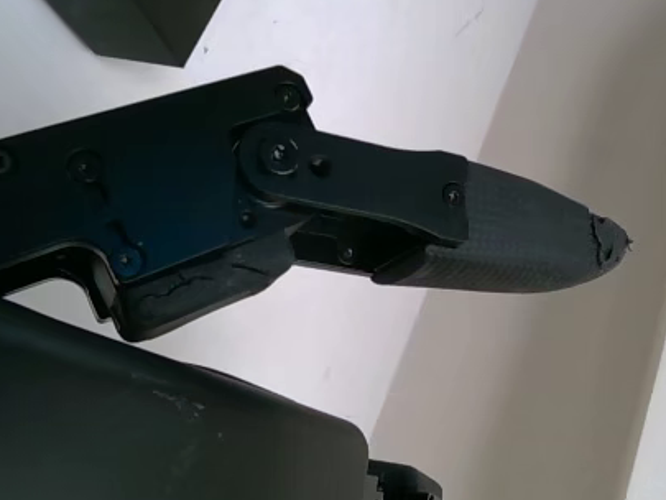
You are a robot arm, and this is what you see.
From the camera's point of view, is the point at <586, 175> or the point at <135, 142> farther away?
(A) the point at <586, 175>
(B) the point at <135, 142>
A
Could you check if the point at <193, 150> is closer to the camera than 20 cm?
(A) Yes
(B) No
A
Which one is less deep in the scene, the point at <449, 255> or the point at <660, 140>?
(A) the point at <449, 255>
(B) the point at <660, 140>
A
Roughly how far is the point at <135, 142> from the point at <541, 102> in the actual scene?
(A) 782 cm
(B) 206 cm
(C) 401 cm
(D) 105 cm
D
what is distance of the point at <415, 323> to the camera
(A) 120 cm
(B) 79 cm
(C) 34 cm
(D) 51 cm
B
